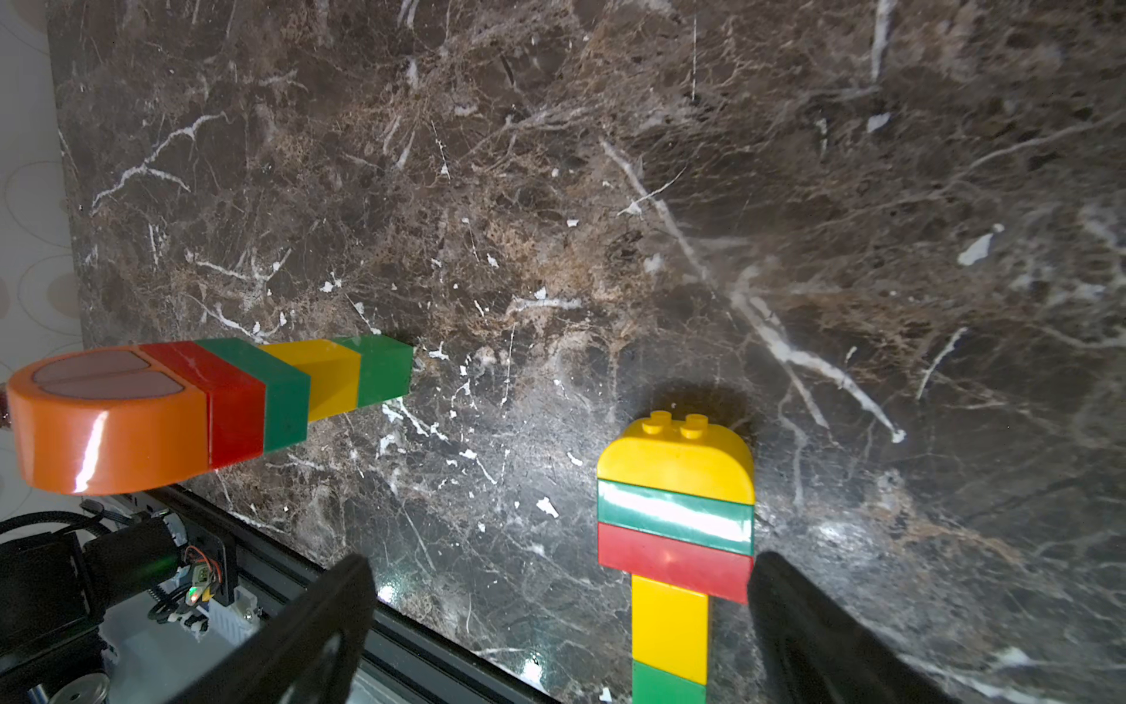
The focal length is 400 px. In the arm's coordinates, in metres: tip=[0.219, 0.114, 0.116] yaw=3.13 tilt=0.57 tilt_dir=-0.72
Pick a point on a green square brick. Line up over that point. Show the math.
Green square brick: pixel (287, 382)
Going straight down, the gripper lands at: (645, 462)
Error right in the image ≈ -0.148 m
Error up in the image ≈ 0.027 m
Image right, in the arm's axes = (cos(yaw), sin(yaw)) = (cos(3.13), sin(3.13)) = (-1.000, 0.012)
Image up, in the arm's axes = (-sin(yaw), cos(yaw)) = (-0.012, -1.000)
Move = error right * image right + error up * image up = -0.148 * (-1.000, 0.012) + 0.027 * (-0.012, -1.000) = (0.148, -0.029) m
Target = tip + move = (0.219, 0.114) + (0.148, -0.029) = (0.367, 0.085) m
Distance to move = sqrt(0.148^2 + (-0.029)^2) = 0.151 m
Lined up before moving (within 0.02 m)? 0.151 >= 0.02, so no
